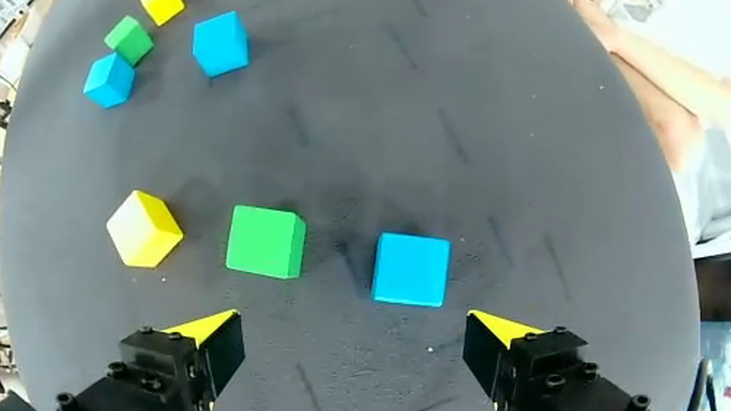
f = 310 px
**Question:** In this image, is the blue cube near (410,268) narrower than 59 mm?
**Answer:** Yes.

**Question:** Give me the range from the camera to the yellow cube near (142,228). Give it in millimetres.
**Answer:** Looks like 130 mm.

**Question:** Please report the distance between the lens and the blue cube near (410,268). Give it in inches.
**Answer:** 5.1 in.

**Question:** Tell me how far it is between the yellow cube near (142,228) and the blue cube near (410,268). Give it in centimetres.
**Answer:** Roughly 13.5 cm in a straight line.

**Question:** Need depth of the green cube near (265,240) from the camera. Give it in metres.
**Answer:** 0.131 m, roughly.

